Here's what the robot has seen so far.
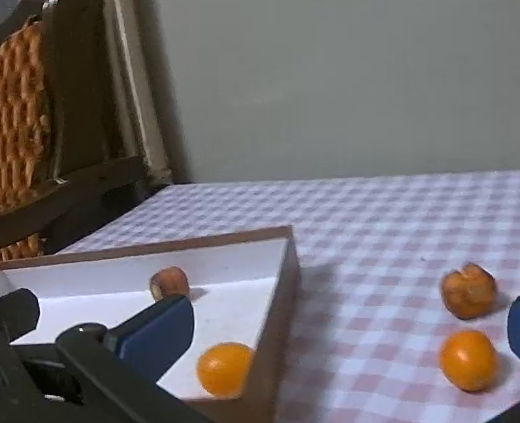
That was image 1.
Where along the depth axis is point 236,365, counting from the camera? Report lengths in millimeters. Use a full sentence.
Seen from the camera, point 236,365 lies at a depth of 259 millimetres.
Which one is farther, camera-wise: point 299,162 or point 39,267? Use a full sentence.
Out of point 299,162 and point 39,267, the one further from the camera is point 299,162.
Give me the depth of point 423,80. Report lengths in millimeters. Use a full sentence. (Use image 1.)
Point 423,80 appears at a camera distance of 575 millimetres.
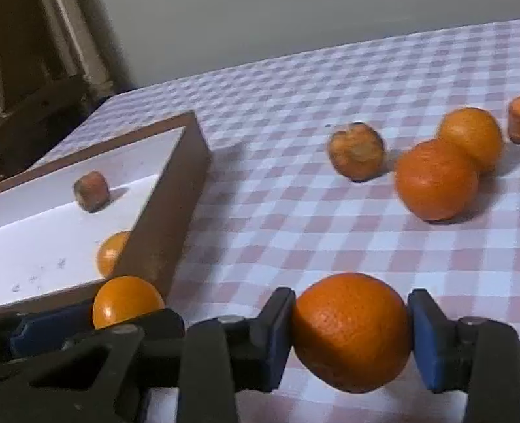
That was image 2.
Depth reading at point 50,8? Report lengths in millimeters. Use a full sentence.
The camera sees point 50,8 at a depth of 756 millimetres.
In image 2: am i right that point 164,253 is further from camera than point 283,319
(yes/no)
Yes.
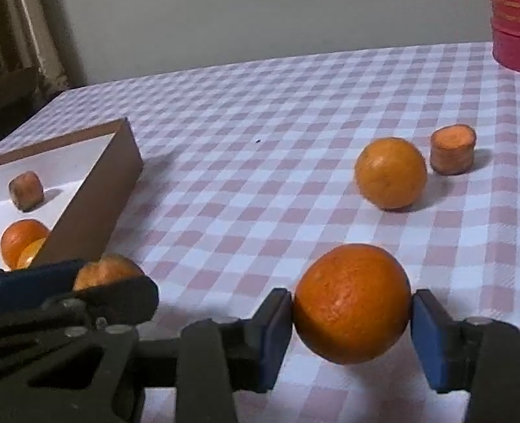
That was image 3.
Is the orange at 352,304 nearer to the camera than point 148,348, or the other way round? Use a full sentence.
Depth-wise, of point 148,348 and the orange at 352,304, the nearer is point 148,348.
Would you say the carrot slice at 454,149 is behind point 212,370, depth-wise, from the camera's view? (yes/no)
Yes.
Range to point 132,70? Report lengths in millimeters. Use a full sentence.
The picture puts point 132,70 at a depth of 757 millimetres.
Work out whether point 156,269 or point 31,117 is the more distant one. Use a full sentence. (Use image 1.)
In terms of distance to the camera, between point 156,269 and point 31,117 the larger belongs to point 31,117.
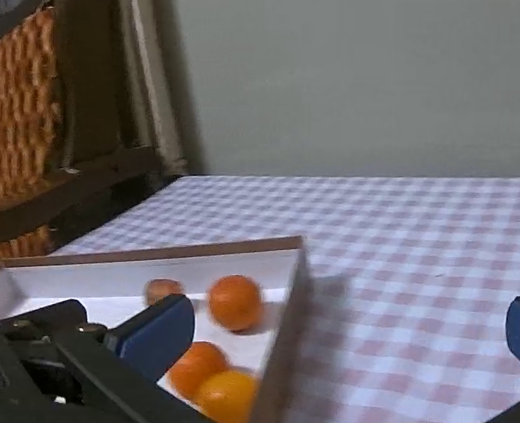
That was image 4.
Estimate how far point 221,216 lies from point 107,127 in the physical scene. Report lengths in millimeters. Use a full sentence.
The 3D distance between point 107,127 and point 221,216 comes to 319 millimetres.
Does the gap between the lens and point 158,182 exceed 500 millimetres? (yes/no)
Yes.
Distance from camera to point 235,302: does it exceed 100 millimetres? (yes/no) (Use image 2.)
Yes.
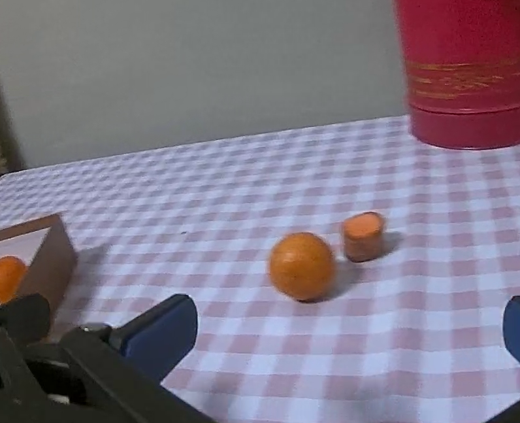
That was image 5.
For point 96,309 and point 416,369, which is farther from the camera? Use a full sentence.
Of point 96,309 and point 416,369, the one sitting further away is point 96,309.
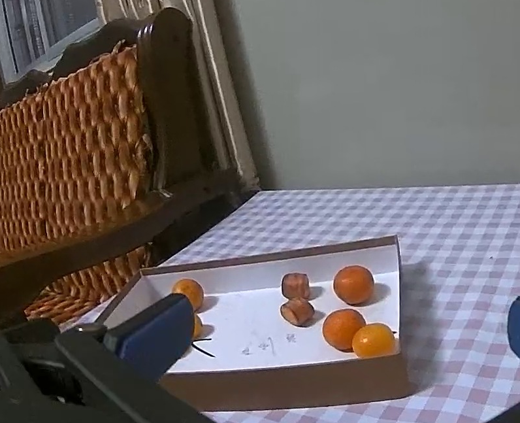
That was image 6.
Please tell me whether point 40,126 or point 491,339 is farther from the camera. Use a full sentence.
Of point 40,126 and point 491,339, the more distant from the viewpoint is point 40,126.
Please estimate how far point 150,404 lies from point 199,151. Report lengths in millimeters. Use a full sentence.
The distance of point 150,404 from point 199,151 is about 902 millimetres.
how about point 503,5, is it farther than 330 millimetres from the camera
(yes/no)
Yes.
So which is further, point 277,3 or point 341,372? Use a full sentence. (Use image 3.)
Comparing point 341,372 and point 277,3, the more distant object is point 277,3.
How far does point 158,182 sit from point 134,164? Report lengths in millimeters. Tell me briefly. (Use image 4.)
Straight-line distance, point 134,164 to point 158,182: 67 millimetres.
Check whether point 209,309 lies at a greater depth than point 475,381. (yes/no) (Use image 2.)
Yes.
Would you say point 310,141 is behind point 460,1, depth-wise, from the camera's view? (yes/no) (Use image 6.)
Yes.
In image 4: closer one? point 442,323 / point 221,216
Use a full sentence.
Of point 442,323 and point 221,216, the shallower in depth is point 442,323.
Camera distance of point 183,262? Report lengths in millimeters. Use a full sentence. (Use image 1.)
Point 183,262 sits 419 millimetres from the camera.
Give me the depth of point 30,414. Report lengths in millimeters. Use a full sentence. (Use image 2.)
Looking through the camera, point 30,414 is about 63 millimetres away.
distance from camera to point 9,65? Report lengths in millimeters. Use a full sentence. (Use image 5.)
The picture puts point 9,65 at a depth of 727 millimetres.
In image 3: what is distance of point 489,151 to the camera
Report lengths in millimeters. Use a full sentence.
Seen from the camera, point 489,151 lies at a depth of 283 millimetres.
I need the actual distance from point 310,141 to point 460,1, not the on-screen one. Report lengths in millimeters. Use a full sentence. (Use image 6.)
As the crow flies, point 310,141 to point 460,1 is 384 millimetres.
